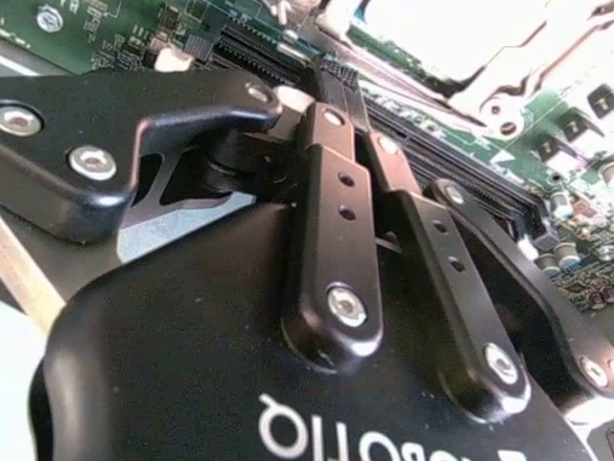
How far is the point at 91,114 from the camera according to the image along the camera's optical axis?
0.075m

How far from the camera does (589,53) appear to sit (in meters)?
0.142

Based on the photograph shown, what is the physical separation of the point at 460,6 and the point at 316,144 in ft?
0.216

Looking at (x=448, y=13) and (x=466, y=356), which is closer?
(x=466, y=356)

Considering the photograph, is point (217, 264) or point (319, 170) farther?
point (319, 170)

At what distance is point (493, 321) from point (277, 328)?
1.39 inches

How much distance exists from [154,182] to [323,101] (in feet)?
0.157

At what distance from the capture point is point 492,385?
2.51 inches

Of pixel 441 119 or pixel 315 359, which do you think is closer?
pixel 315 359

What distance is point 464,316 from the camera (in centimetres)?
7.2

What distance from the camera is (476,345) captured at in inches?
2.69

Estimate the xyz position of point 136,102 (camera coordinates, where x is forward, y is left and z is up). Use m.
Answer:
(0.083, 0.030, 0.023)

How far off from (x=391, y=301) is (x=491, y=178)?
0.117 meters

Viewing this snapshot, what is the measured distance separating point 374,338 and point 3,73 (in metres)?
0.152

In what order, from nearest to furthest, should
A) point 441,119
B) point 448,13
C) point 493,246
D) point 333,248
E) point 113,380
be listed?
point 113,380
point 333,248
point 493,246
point 448,13
point 441,119

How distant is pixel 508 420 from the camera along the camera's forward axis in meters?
0.067

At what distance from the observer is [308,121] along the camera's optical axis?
0.352 ft

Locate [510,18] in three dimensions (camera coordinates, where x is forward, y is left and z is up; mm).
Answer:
(132, -54, 57)

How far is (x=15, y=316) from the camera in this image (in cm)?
11.1

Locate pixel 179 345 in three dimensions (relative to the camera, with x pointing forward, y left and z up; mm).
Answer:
(54, 14, -13)

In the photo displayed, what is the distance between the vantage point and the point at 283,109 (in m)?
0.113

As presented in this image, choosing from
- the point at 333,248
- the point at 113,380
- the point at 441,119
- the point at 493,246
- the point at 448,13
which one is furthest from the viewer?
the point at 441,119

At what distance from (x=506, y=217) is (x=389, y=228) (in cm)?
11.1
